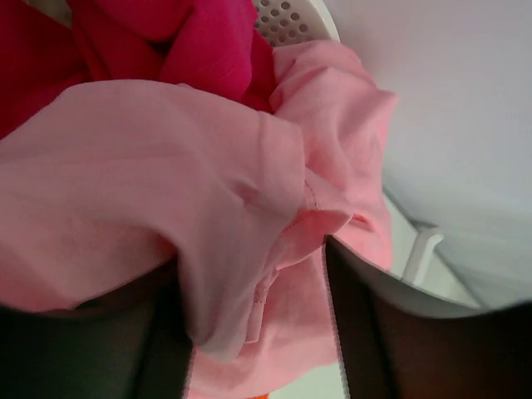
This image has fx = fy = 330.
[INFO] claw tip to the white perforated basket at (287, 22) distance (centimeters): 20
